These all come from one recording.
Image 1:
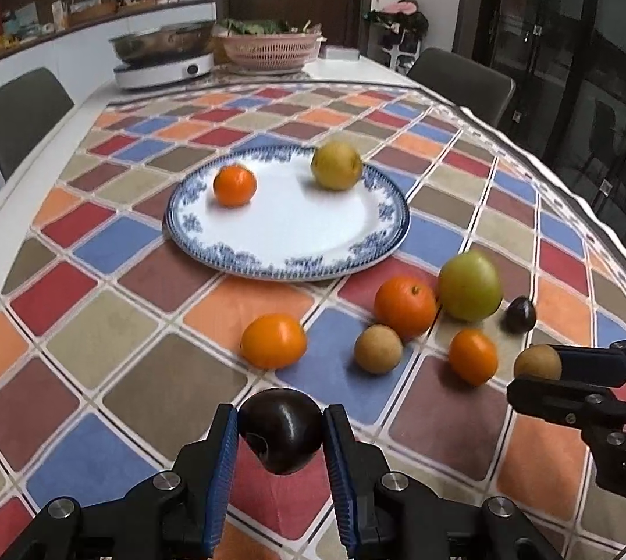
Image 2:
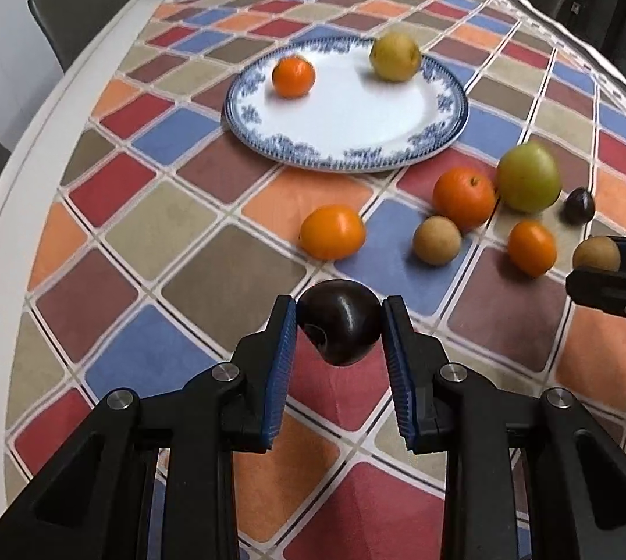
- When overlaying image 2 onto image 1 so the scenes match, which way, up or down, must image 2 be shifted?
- Down
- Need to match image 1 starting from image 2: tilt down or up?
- Up
